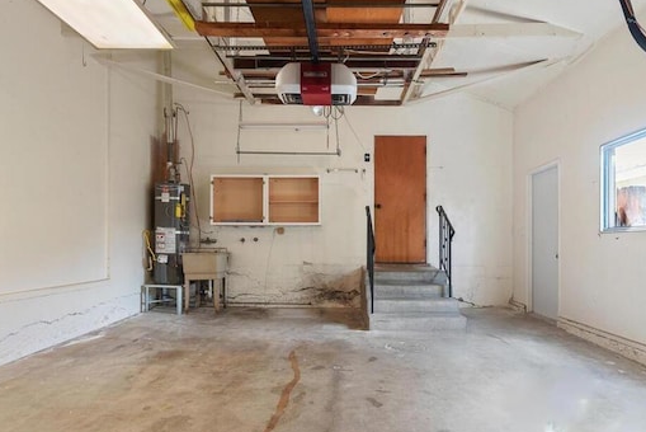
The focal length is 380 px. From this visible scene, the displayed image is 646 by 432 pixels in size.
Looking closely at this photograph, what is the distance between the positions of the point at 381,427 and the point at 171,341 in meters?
2.74

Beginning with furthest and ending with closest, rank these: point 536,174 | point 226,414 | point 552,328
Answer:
point 536,174
point 552,328
point 226,414

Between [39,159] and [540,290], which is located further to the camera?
[540,290]

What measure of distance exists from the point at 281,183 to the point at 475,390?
4.30 metres

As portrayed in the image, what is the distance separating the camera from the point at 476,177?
6098mm

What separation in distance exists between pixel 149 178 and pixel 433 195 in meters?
4.48

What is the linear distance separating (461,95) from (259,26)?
14.3ft

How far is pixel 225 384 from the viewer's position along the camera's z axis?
112 inches

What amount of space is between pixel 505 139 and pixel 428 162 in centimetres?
134

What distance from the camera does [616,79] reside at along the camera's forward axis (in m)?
3.64

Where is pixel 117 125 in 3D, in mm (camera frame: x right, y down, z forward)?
(-2668, -1175, 5127)

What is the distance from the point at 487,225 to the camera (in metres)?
6.03

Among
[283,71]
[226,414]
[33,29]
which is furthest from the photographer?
[33,29]

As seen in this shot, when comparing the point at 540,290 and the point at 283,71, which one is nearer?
the point at 283,71

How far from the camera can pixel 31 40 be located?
12.4 feet

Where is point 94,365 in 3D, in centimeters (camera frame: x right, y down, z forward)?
(-196, 129, 329)

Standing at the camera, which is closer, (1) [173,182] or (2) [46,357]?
(2) [46,357]

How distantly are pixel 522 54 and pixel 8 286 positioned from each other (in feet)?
19.3

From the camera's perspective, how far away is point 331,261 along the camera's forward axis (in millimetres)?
6110

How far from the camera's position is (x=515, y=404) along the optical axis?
7.88ft

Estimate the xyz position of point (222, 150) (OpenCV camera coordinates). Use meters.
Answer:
(-1.62, -1.06, 6.31)

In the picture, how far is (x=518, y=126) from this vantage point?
591cm

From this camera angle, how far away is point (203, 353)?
360cm
